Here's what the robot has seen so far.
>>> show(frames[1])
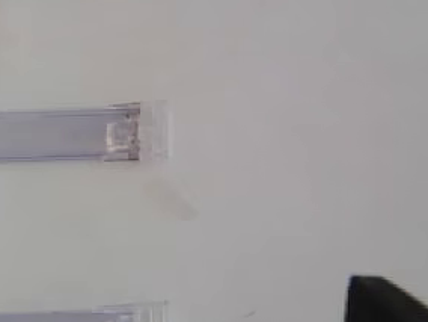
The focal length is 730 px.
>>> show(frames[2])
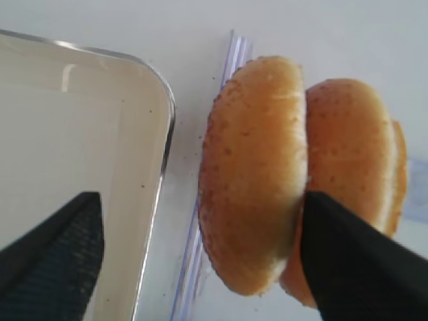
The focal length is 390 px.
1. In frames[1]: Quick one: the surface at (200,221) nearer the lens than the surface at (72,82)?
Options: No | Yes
Yes
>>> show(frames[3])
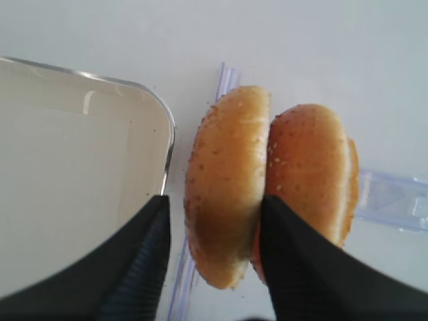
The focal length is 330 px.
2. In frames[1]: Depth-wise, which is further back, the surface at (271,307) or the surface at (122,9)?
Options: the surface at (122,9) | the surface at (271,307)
the surface at (122,9)
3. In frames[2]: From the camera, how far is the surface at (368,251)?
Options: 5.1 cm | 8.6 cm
8.6 cm
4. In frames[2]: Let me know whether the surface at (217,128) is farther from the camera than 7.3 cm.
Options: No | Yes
Yes
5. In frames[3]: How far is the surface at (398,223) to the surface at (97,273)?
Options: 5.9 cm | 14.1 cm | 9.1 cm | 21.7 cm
21.7 cm
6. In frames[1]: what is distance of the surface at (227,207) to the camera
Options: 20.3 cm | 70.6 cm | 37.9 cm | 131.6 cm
37.9 cm
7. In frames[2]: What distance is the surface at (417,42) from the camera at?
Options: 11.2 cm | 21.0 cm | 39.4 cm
21.0 cm
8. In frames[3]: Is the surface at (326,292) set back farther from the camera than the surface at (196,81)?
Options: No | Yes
No
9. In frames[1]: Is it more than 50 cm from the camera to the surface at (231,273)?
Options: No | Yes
No
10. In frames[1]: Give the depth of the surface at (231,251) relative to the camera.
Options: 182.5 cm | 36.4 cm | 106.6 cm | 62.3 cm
36.4 cm
